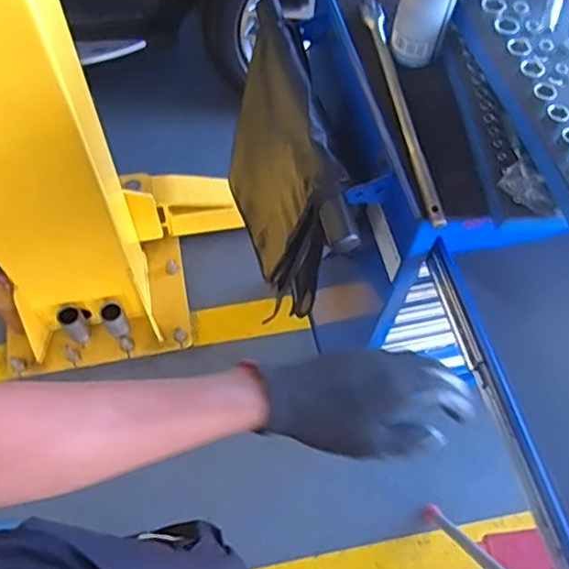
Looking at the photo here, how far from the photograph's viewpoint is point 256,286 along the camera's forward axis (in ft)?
5.412

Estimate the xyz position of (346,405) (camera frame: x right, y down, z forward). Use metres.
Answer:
(0.048, 0.094, 0.474)

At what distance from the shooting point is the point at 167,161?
6.732 feet

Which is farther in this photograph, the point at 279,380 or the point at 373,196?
the point at 373,196

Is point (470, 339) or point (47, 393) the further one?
point (470, 339)

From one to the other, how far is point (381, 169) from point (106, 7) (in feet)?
4.030

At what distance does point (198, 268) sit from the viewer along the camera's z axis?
170.4 centimetres

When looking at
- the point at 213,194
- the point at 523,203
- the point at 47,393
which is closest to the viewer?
the point at 47,393

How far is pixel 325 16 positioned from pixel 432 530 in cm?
114.4

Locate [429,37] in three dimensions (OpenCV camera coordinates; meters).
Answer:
(0.181, -0.310, 0.746)

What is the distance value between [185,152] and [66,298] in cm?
78.4

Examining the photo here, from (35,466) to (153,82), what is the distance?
1632 mm

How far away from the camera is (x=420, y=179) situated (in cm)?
68.1

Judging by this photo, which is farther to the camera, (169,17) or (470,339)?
(169,17)

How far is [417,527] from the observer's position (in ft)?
4.690

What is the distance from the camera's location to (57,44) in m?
1.508

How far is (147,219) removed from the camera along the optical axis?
63.23 inches

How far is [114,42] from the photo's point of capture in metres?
1.688

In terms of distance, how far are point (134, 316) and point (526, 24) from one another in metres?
1.182

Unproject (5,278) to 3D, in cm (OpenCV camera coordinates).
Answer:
(-64.6, -1.5, 137.3)

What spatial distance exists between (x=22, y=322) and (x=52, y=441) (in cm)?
117.6

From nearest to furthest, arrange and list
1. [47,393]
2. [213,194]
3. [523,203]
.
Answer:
[47,393]
[523,203]
[213,194]

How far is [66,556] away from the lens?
561mm
